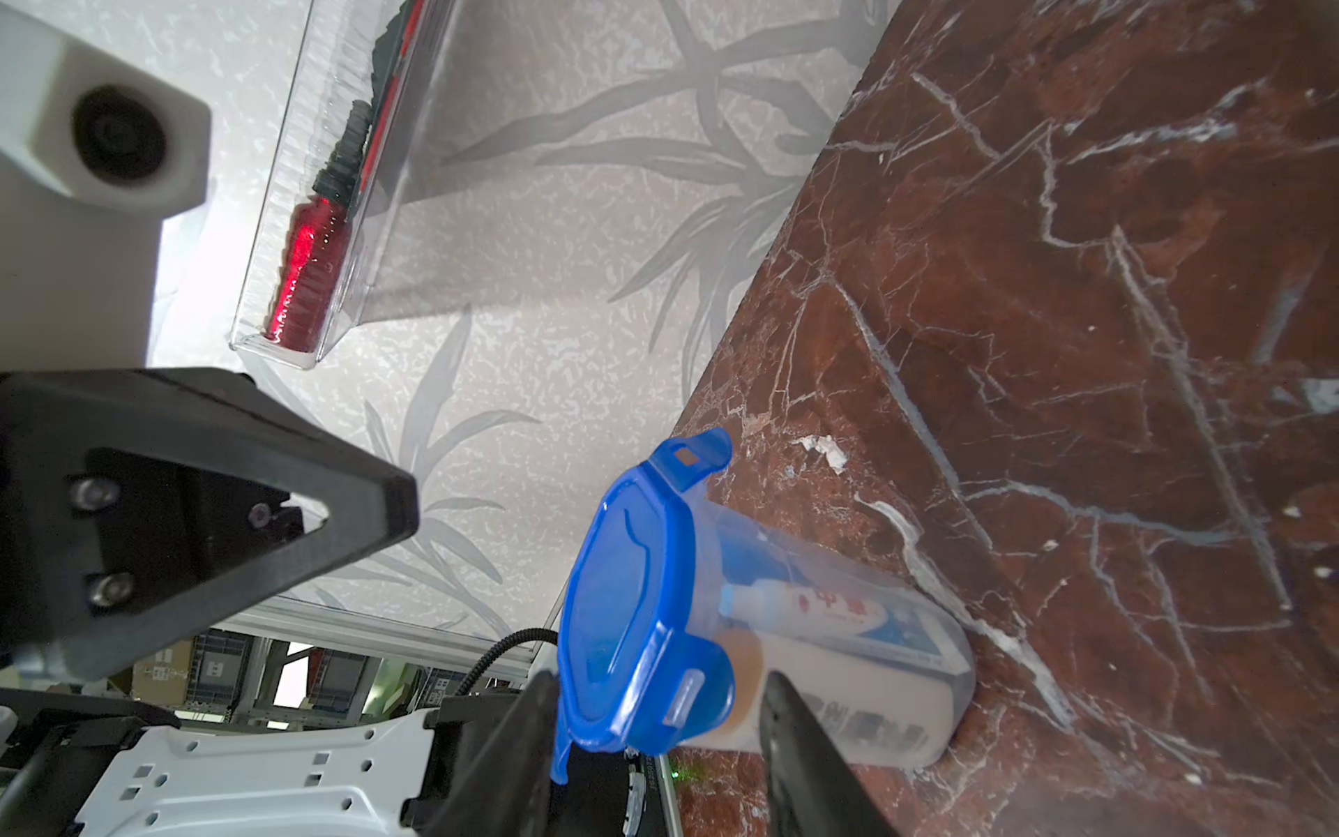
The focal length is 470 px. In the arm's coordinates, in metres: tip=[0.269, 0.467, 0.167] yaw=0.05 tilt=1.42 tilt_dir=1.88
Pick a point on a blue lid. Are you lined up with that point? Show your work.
Blue lid: at (648, 678)
Going straight down, the gripper lands at: (1087, 788)
Gap right in the picture: about -0.025 m
Gap up in the picture: about 0.012 m
Picture right, in the arm's axes = (cos(yaw), sin(yaw)) = (cos(0.05), sin(0.05)) = (0.999, 0.050)
Picture up, in the arm's axes = (-sin(yaw), cos(yaw)) = (-0.050, 0.999)
Move = gap right * picture right + gap up * picture up = -0.025 * (0.999, 0.050) + 0.012 * (-0.050, 0.999) = (-0.026, 0.011) m
Target = tip + move = (0.269, 0.467) + (-0.026, 0.011) = (0.243, 0.478) m
Distance to move = sqrt((-0.026)^2 + 0.011^2) = 0.028 m
Lined up (within 0.02 m)? 0.028 >= 0.02, so no
